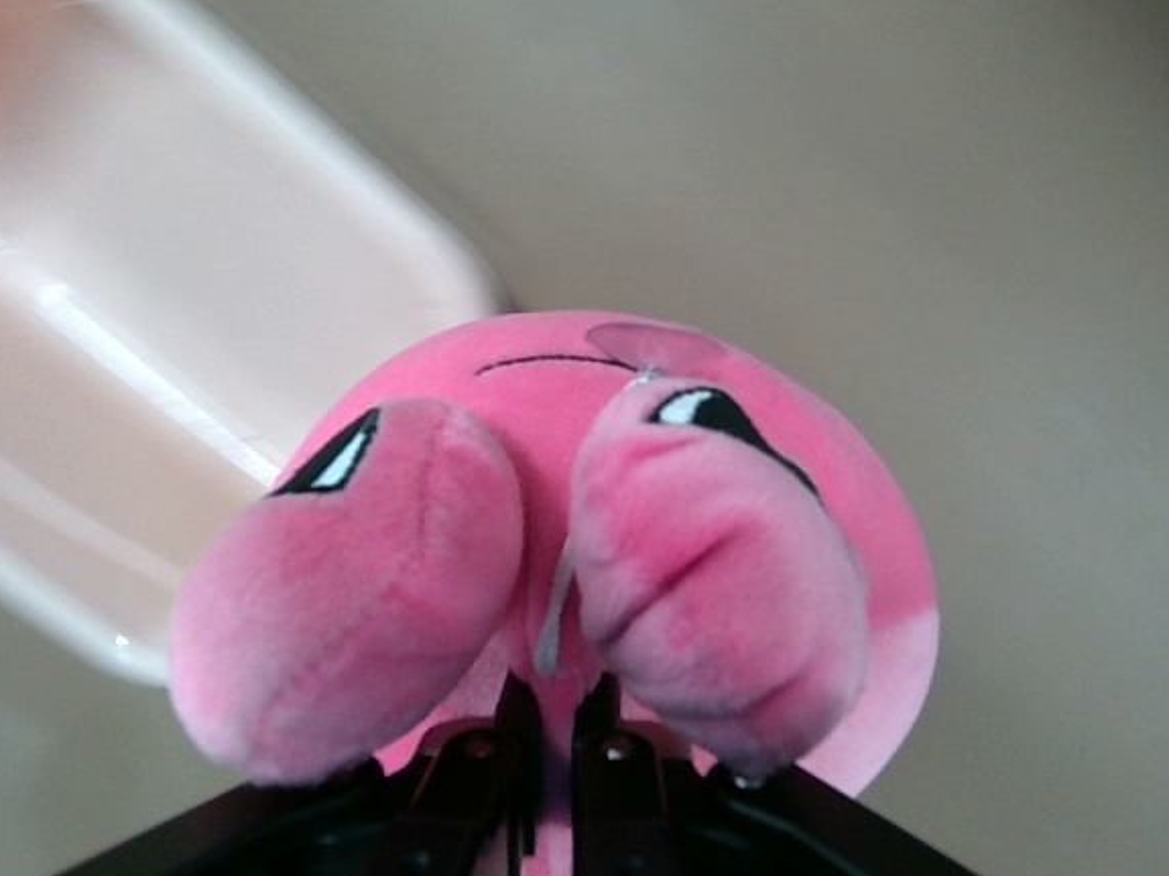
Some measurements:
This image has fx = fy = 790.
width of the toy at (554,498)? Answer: 9.4 centimeters wide.
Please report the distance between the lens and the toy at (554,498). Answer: That's 14.3 centimeters.
